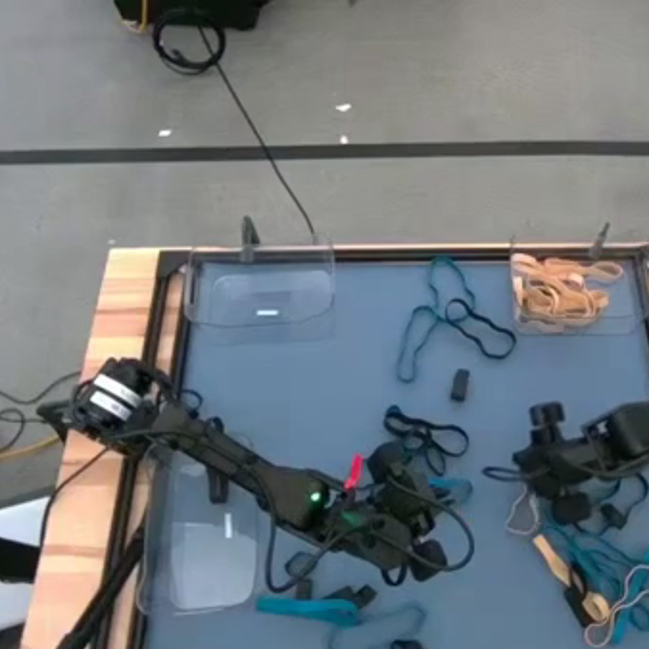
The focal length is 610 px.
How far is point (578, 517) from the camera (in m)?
0.919
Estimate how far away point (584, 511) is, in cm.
92.6
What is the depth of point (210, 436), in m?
0.680
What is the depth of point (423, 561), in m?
0.793
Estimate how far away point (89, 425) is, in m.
0.661
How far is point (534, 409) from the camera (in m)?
0.945
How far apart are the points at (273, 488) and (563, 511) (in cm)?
44.4
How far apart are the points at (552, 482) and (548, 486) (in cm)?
1.1
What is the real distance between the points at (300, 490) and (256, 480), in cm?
5.5
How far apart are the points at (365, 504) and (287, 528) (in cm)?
11.2
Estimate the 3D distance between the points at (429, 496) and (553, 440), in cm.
26.2
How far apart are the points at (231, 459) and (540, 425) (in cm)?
47.1
